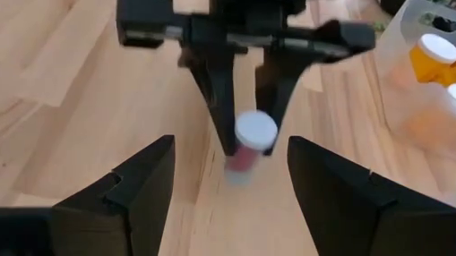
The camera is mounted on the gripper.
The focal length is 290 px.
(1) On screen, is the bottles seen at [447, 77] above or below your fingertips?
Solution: Above.
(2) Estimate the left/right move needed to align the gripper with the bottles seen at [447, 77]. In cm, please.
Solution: Right 28.6 cm.
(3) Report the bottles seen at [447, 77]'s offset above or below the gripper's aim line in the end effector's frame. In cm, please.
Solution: Down 4.8 cm.
